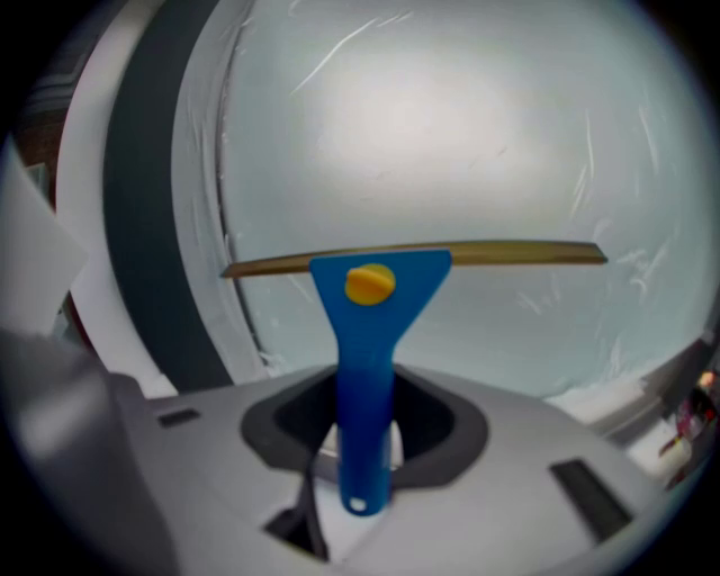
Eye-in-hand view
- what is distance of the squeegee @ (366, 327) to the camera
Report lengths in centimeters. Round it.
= 10
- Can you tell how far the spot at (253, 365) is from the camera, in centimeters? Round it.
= 20
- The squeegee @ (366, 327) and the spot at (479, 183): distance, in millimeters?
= 117
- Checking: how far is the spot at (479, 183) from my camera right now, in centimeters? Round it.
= 9
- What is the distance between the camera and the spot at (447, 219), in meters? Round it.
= 0.10
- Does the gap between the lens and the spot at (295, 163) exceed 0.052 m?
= Yes.
